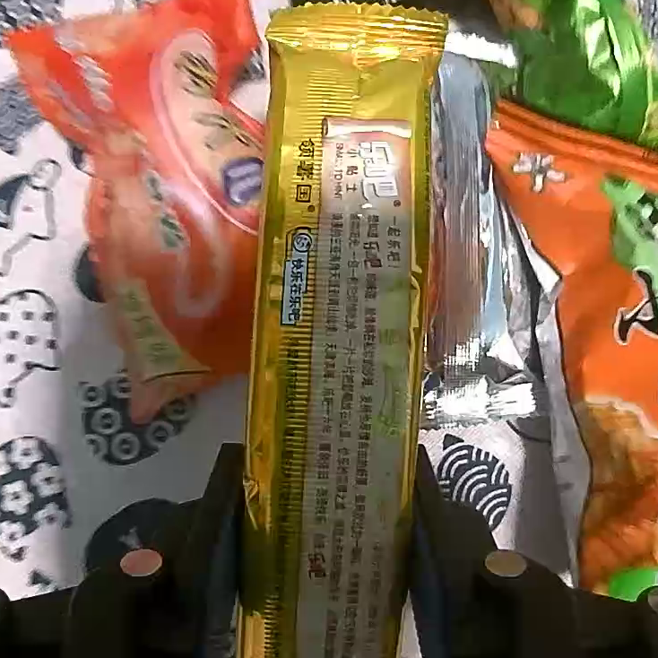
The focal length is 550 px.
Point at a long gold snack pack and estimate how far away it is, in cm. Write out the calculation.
Position in the image: (341, 341)
Opposite edges: (245, 428), (416, 439)
Size in pixels = sqrt((416 - 245)^2 + (439 - 428)^2) = 171 px
Actual size ≈ 2.9 cm
Distance = focal length * actual size / size in pixels = 550 * 2.9 / 171 = 9.3 cm
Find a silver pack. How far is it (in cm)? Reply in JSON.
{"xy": [470, 250], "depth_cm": 16.0}
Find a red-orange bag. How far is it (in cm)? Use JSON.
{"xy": [153, 178], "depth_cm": 14.4}
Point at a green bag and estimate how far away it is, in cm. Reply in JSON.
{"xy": [580, 34], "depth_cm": 15.3}
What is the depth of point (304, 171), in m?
0.10
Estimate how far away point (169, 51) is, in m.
0.14
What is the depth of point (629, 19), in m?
0.15
